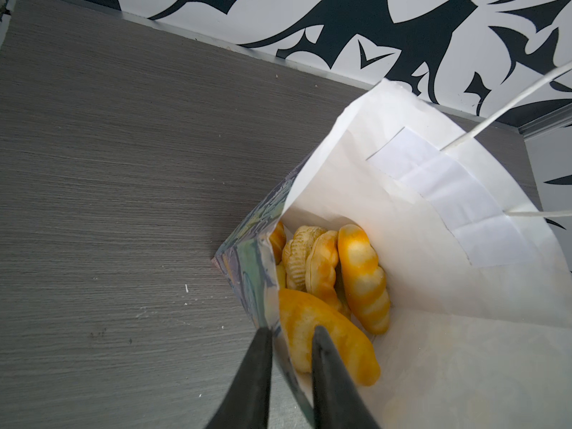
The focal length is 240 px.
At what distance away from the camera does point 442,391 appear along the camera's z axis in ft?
0.604

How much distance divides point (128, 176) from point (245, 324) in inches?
9.40

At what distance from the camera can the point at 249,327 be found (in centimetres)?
32.4

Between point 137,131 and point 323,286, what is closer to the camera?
point 323,286

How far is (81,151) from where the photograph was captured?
0.297 m

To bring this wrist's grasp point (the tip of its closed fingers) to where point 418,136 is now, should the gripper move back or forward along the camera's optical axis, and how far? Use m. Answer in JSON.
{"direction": "forward", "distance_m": 0.053}

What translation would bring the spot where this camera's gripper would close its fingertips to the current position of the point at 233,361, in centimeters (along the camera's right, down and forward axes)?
(-6.6, 12.8, 21.3)

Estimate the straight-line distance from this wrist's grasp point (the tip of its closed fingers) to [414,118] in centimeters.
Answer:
13.4

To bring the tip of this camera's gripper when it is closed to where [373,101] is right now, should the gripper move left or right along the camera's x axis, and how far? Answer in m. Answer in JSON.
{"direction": "right", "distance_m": 0.050}

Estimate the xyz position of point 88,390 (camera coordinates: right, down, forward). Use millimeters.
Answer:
(-211, 176, 257)

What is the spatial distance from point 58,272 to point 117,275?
2.27 inches

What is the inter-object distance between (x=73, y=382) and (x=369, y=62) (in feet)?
1.978

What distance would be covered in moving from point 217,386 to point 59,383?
0.163 metres

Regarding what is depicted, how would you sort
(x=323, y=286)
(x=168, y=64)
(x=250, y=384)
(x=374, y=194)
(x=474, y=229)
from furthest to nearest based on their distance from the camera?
(x=168, y=64) → (x=323, y=286) → (x=374, y=194) → (x=474, y=229) → (x=250, y=384)

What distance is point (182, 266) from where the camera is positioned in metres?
0.310

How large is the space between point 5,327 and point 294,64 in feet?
1.697

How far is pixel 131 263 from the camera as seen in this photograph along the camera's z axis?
0.958ft

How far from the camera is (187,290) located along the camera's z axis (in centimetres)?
30.7

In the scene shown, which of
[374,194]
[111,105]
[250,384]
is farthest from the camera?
[111,105]

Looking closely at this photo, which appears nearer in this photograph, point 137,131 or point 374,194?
point 374,194

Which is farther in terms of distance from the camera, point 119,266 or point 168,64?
point 168,64

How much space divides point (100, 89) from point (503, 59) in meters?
0.690

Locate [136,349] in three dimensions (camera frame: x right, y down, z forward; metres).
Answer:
(-0.173, 0.146, 0.277)

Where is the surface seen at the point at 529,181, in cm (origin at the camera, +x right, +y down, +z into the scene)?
(62.5, -8.1, 61.9)

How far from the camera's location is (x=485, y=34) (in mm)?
402

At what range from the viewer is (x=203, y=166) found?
346mm

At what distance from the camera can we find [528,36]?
0.411m
